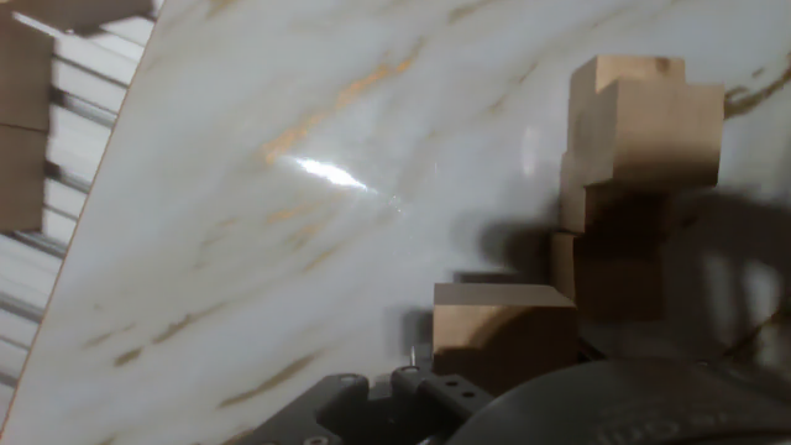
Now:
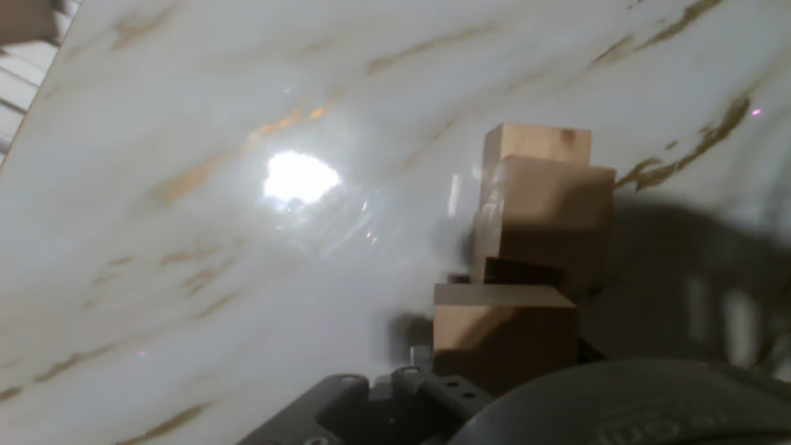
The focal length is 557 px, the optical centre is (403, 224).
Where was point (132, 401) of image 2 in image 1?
[245, 354]
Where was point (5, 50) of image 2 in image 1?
[104, 28]
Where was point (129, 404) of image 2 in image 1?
[242, 358]
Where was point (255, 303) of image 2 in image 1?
[354, 255]
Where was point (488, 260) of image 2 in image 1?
[589, 193]
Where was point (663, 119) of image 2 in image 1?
[748, 47]
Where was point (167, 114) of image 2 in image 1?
[260, 78]
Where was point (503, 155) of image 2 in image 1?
[599, 87]
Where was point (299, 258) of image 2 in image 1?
[394, 210]
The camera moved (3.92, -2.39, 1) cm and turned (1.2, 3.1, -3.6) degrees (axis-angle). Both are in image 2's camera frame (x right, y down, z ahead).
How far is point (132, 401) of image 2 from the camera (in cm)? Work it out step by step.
Match in image 1: (245, 354)
Lens distortion: small
With the camera's turn undone = (245, 354) rotated by (-1.2, -3.1, 3.6) degrees = (203, 357)
Parallax in x = 203 - 132 = 71 px
Pixels from centre = 203 - 403 = -200 px
Depth = (focal length * move right - pixels from centre * move ahead) / parallax = (557 * 3.92 - (-200) * 1) / 71 = (2183.44 - (-200)) / 71 = 2383.44 / 71 = 33.6 cm
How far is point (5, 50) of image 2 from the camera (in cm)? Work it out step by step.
Match in image 1: (104, 28)
Lens distortion: small
With the camera's turn undone = (104, 28) rotated by (-1.2, -3.1, 3.6) degrees = (80, 16)
Parallax in x = 80 - 5 = 75 px
Pixels from centre = 80 - 403 = -323 px
Depth = (focal length * move right - pixels from centre * move ahead) / parallax = (557 * 3.92 - (-323) * 1) / 75 = (2183.44 - (-323)) / 75 = 2506.44 / 75 = 33.4 cm
